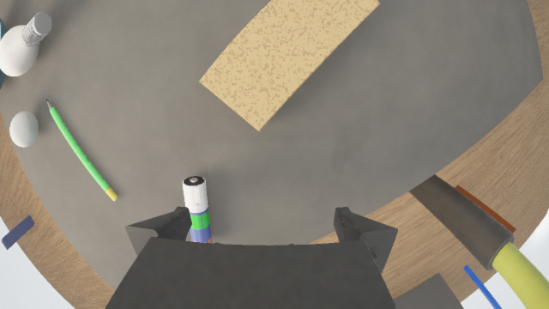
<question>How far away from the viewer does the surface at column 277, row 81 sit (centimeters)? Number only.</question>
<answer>12.4</answer>
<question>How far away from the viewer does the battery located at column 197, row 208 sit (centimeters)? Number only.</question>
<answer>15.7</answer>
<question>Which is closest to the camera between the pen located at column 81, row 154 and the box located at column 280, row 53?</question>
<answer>box</answer>
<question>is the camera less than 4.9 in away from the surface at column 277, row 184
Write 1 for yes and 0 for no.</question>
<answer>0</answer>
